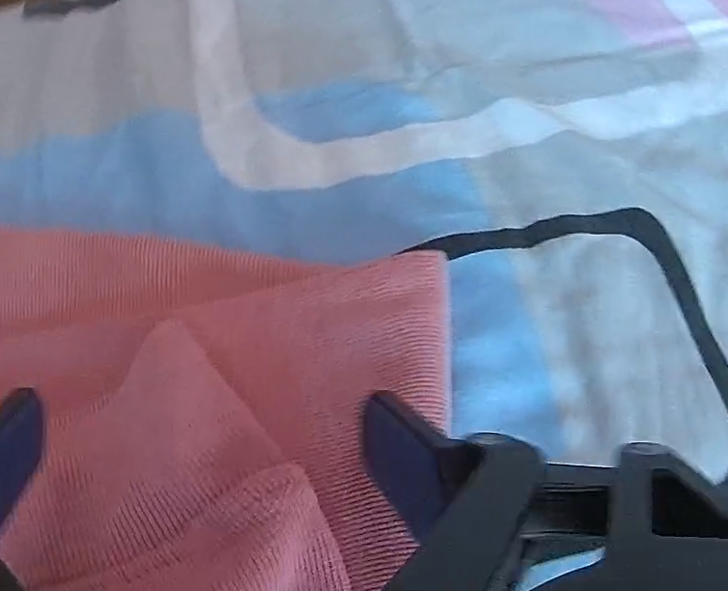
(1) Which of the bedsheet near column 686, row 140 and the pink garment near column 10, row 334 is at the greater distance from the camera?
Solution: bedsheet
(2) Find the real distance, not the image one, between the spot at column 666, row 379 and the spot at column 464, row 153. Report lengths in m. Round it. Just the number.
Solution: 0.11
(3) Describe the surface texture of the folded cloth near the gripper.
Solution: It has a finely ribbed texture with narrow parallel lines.
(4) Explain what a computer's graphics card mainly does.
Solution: A graphics card mainly processes and renders images for display on a screen.
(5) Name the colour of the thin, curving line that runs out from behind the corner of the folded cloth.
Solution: The thin, curving line is black.
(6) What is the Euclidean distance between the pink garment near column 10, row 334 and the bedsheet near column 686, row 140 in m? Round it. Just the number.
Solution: 0.25
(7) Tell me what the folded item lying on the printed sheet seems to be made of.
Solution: It seems to be made of soft, knitted fabric.
